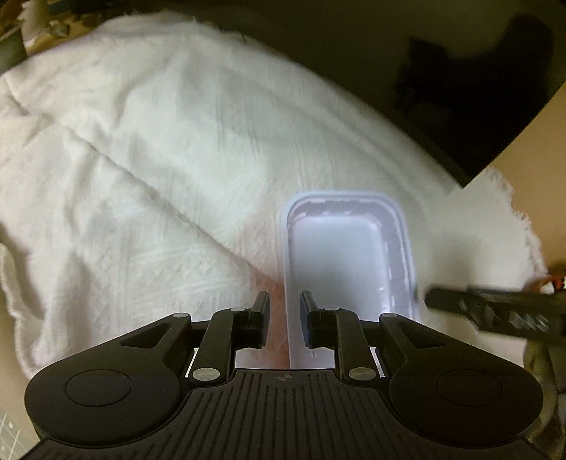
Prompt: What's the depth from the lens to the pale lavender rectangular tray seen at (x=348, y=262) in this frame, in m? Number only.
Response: 0.267

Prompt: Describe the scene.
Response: A shallow, pale lavender tray with rounded corners lies on a rumpled white cloth with fringed edges. A black two-fingered gripper reaches in from the bottom, with its fingertips near the tray's left edge. Dark and tan areas show in the background at the upper right.

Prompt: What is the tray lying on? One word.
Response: Cloth

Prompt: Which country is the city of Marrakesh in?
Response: Morocco

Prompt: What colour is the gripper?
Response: Black

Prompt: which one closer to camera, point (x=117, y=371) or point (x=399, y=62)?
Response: point (x=117, y=371)

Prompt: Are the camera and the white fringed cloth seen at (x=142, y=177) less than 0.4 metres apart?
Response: Yes.

